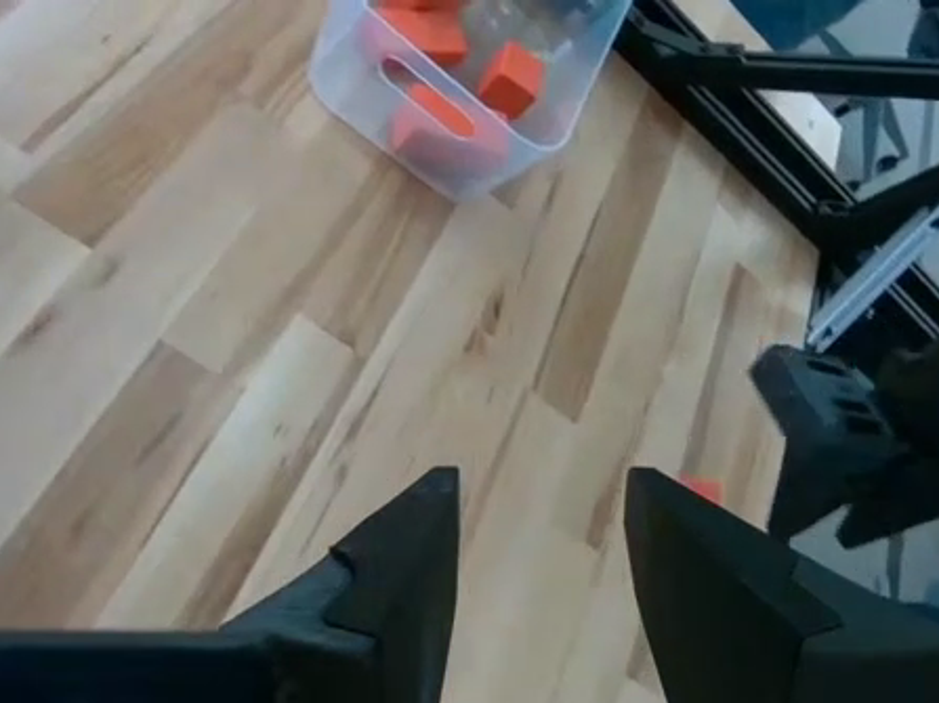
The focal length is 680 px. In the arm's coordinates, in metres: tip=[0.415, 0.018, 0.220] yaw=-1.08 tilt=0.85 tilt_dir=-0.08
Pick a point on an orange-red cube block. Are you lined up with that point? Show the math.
Orange-red cube block: pixel (513, 76)
Going straight down, the gripper lands at: (239, 577)
Offset right in the picture ≈ 0.120 m
Offset up in the picture ≈ 0.303 m
Picture right, in the arm's axes = (cos(yaw), sin(yaw)) = (cos(-1.08), sin(-1.08)) = (0.471, -0.882)
Picture up, in the arm's axes = (-sin(yaw), cos(yaw)) = (0.882, 0.471)
Move = offset right × picture right + offset up × picture up = 0.120 × (0.471, -0.882) + 0.303 × (0.882, 0.471) = (0.324, 0.037) m
Goal = tip + move = (0.415, 0.018) + (0.324, 0.037) = (0.739, 0.055) m
Length of the move = √(0.324² + 0.037²) = 0.326 m
Lined up (within 0.02 m)? 0.326 ≥ 0.02, so no
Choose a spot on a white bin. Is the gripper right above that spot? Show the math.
White bin: pixel (358, 93)
Going straight down, the gripper lands at: (239, 577)
Offset right in the picture ≈ 0.024 m
Offset up in the picture ≈ 0.248 m
Picture right, in the arm's axes = (cos(yaw), sin(yaw)) = (cos(-1.08), sin(-1.08)) = (0.471, -0.882)
Picture up, in the arm's axes = (-sin(yaw), cos(yaw)) = (0.882, 0.471)
Move = offset right × picture right + offset up × picture up = 0.024 × (0.471, -0.882) + 0.248 × (0.882, 0.471) = (0.230, 0.096) m
Goal = tip + move = (0.415, 0.018) + (0.230, 0.096) = (0.645, 0.114) m
Length of the move = √(0.230² + 0.096²) = 0.249 m
Lined up (within 0.02 m)? 0.249 ≥ 0.02, so no
